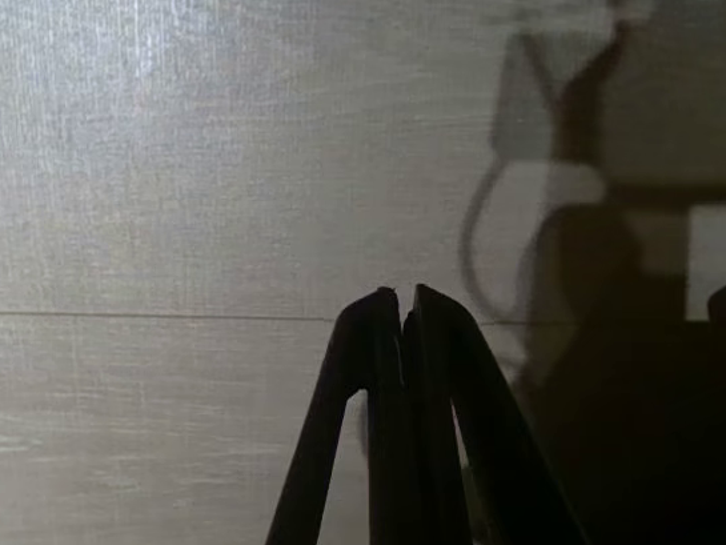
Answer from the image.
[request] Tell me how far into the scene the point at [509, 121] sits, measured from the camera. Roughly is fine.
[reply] 459 millimeters, roughly.
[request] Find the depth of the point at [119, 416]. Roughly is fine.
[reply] Roughly 505 millimeters from the viewpoint.
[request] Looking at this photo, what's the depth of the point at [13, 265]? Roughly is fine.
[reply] Maybe 475 millimeters.
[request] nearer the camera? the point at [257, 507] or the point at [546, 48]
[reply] The closer one is the point at [546, 48].
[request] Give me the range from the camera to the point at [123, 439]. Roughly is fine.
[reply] It's 510 millimeters away.
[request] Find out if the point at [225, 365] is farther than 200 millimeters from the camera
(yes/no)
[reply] yes
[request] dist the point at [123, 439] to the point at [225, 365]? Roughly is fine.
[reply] I'd say 81 millimeters.
